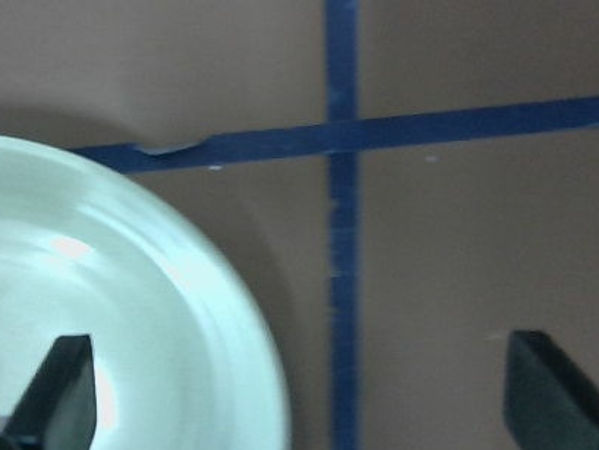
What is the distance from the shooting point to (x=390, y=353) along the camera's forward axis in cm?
23.0

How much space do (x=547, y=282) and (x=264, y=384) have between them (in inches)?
3.82

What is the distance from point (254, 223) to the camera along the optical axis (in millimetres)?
213

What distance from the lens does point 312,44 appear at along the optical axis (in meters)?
0.201

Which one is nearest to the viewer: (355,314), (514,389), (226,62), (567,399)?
(567,399)

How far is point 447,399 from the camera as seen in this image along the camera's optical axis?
0.237 m

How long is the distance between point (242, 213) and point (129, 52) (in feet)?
0.195

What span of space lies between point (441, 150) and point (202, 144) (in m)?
0.073

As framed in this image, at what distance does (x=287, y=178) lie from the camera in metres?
0.211

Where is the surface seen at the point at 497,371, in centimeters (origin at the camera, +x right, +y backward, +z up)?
(6.5, -23.6, -4.8)

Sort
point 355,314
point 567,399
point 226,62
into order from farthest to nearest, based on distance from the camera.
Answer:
1. point 355,314
2. point 226,62
3. point 567,399

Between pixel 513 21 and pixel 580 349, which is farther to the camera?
pixel 580 349

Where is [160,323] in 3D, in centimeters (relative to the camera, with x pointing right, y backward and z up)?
(-4.4, -21.4, -3.1)

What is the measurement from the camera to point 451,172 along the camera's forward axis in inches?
8.51

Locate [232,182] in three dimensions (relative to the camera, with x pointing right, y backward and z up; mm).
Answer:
(-21, -209, 13)

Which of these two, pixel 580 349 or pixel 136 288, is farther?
pixel 580 349

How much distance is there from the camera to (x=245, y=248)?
21.5 centimetres

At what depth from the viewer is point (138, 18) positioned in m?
0.195

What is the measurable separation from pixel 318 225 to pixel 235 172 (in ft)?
0.102

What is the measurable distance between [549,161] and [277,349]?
0.104 meters

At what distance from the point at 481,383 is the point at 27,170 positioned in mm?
161

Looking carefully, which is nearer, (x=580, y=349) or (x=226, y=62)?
(x=226, y=62)

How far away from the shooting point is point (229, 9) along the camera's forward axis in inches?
7.73
